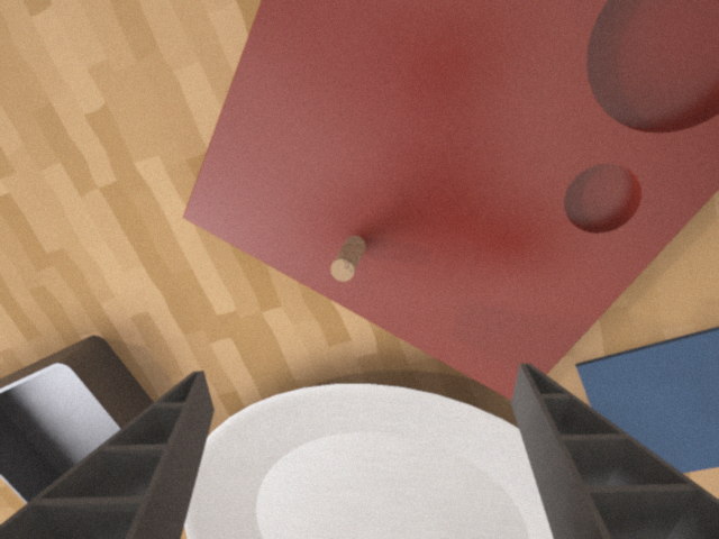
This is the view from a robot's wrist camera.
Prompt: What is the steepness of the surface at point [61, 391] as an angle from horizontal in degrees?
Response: 0

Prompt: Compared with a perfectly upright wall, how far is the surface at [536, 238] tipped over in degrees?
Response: 90

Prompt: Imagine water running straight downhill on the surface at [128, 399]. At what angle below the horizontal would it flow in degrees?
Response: 90

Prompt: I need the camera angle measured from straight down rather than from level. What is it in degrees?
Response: 26

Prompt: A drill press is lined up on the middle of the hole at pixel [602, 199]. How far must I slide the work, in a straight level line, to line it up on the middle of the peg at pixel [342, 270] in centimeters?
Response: 9

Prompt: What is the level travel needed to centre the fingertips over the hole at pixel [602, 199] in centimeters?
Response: 9

